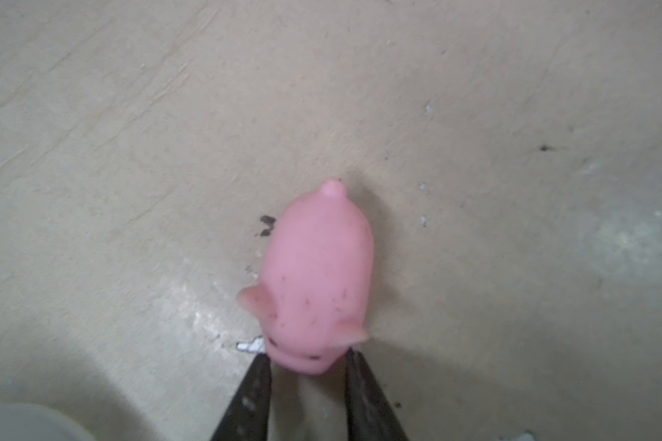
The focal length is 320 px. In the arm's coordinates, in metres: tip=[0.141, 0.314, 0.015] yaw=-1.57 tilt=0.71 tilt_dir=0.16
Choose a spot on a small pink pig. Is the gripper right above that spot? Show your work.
Small pink pig: at (314, 277)
Spot straight below the gripper: (308, 370)
Gap right in the image: about 0.005 m
Gap up in the image: about 0.027 m
Image right, in the arm's axes = (cos(yaw), sin(yaw)) = (cos(-1.57), sin(-1.57)) = (0.001, -1.000)
Image up, in the arm's axes = (-sin(yaw), cos(yaw)) = (1.000, 0.001)
Move = gap right * image right + gap up * image up = 0.005 * (0.001, -1.000) + 0.027 * (1.000, 0.001) = (0.027, -0.005) m
New position = tip + move = (0.141, 0.314) + (0.027, -0.005) = (0.168, 0.309) m
Length of the move = sqrt(0.027^2 + (-0.005)^2) = 0.027 m
Lined up (within 0.02 m)? 0.027 >= 0.02, so no
